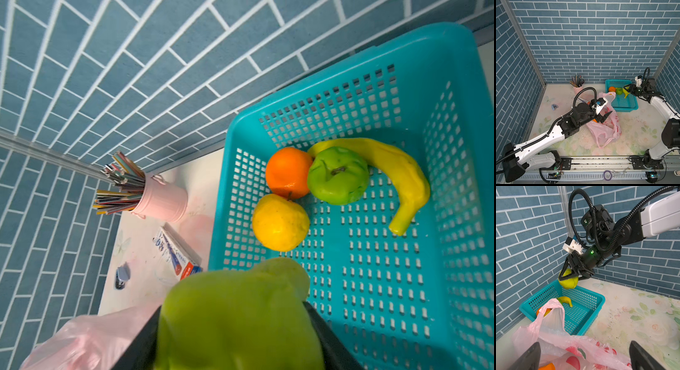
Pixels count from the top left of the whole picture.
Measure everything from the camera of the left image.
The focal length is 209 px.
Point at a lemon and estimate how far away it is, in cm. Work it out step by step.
Location: (281, 221)
Endpoints: (253, 213), (306, 236)
Apparent span = √((306 - 253)² + (236 - 213)²) = 58 px
Actual span ≈ 7.3 cm
Depth = focal length × actual span / apparent span = 209 × 7.3 / 58 = 26.3 cm
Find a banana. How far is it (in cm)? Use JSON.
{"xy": [402, 179], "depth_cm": 23.3}
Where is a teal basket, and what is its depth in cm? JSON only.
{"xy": [220, 207], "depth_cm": 30.0}
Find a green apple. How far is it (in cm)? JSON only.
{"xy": [337, 175], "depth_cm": 24.5}
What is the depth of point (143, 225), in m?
0.651
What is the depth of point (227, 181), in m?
0.310
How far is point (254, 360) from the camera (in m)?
0.063
